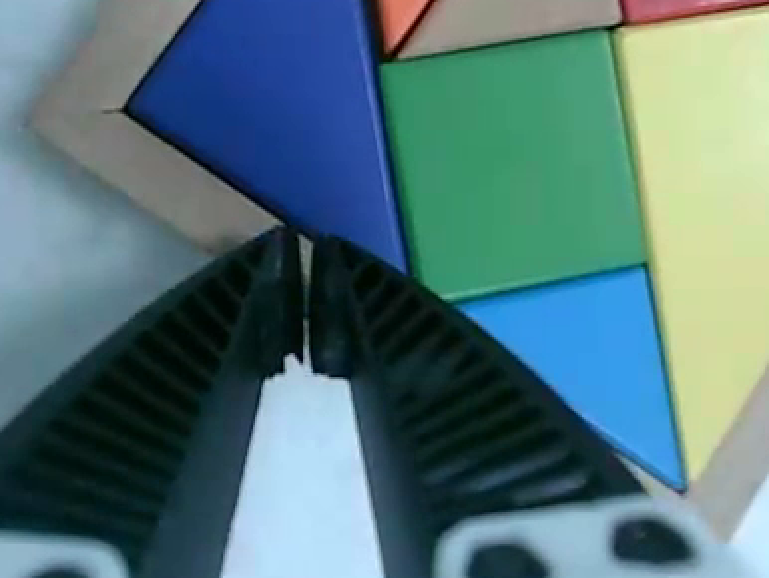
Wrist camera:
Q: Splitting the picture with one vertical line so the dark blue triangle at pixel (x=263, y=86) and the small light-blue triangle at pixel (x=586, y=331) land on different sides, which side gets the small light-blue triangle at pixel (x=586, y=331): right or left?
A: right
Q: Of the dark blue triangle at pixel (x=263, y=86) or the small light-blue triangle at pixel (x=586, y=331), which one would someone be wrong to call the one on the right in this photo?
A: the dark blue triangle
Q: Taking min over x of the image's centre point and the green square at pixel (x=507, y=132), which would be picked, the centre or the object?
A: the centre
